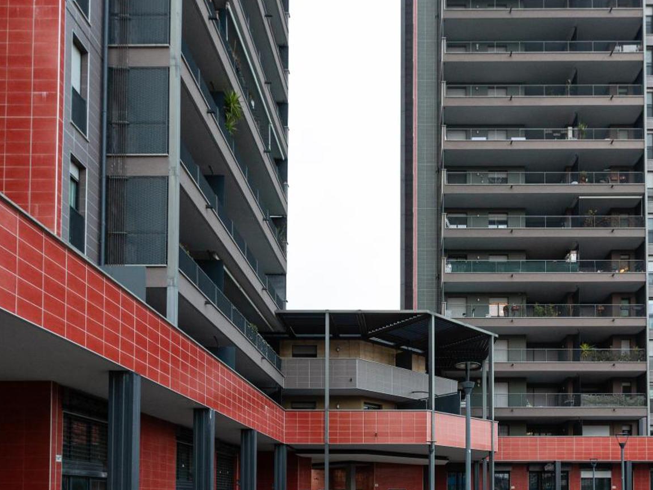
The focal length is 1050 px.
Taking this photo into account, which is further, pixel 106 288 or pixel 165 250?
pixel 165 250

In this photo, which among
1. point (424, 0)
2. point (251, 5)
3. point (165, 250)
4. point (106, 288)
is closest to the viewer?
point (106, 288)

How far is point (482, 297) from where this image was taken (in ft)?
216

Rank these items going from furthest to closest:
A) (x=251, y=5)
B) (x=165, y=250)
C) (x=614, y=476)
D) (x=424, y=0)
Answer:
(x=424, y=0), (x=614, y=476), (x=251, y=5), (x=165, y=250)

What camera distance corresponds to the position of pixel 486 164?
67.8 meters

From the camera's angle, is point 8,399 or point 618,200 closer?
point 8,399

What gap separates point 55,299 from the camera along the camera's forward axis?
17094 millimetres

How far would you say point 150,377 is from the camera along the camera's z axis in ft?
74.9

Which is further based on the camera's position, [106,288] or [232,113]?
[232,113]

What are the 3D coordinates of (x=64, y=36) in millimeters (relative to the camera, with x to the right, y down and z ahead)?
(-5812, -4624, 24229)

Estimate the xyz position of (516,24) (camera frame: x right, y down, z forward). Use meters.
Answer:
(12.28, -14.25, 67.99)

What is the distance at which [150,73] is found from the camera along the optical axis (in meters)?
28.3

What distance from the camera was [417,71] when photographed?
73.4m

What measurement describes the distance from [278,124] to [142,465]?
2955 centimetres

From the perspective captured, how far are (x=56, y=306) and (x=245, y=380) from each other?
718 inches

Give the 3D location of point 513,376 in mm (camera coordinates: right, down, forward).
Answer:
(11577, 8166, 64302)

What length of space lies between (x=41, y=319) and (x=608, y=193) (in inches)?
2122

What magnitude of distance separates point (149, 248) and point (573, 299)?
43.5m

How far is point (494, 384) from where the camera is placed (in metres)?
58.5

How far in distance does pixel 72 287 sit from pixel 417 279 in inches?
2070

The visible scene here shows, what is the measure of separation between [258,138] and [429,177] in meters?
28.7

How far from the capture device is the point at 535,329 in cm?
6384

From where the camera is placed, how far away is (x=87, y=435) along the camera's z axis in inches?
1019
